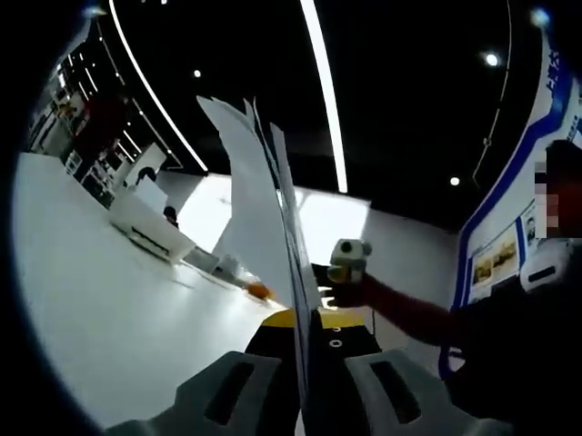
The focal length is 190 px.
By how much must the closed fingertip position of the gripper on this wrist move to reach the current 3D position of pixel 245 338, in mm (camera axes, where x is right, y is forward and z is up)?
(-121, 190, -190)

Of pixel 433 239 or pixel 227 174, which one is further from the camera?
pixel 227 174

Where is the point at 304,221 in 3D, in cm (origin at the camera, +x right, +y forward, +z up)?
(-5.7, 306.2, -5.2)

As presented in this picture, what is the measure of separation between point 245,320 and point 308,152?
2.772 meters

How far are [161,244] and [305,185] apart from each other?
3008 mm

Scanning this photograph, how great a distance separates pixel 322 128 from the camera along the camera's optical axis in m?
2.455

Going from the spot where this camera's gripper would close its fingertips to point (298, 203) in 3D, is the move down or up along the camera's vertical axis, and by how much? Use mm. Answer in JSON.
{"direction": "up", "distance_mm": 305}

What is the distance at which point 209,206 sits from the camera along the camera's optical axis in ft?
12.368

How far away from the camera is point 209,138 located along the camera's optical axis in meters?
3.425

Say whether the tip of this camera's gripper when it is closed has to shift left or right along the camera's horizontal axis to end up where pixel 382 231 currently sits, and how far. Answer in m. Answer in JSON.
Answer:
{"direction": "right", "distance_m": 1.097}

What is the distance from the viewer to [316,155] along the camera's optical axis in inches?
114.89

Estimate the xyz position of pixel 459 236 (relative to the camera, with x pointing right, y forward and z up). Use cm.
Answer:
(235.2, 228.0, -29.1)

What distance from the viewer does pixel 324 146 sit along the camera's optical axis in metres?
2.712

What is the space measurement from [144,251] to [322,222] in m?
2.614

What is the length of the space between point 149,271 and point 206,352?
317 mm

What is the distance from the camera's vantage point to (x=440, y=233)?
2402mm

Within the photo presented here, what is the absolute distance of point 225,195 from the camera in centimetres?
382.6

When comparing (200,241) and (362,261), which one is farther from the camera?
(200,241)

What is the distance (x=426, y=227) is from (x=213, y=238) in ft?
11.999

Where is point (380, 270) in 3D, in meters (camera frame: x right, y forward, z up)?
(0.975, 2.381, -0.702)

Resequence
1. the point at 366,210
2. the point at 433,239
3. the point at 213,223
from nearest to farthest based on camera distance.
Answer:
1. the point at 433,239
2. the point at 366,210
3. the point at 213,223

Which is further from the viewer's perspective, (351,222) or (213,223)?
(213,223)

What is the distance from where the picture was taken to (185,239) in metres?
0.730

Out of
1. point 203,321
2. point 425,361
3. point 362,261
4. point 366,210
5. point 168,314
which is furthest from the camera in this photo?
point 366,210

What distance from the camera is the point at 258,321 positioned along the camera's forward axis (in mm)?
559

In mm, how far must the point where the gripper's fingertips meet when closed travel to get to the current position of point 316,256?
2638

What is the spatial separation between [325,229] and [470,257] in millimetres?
2175
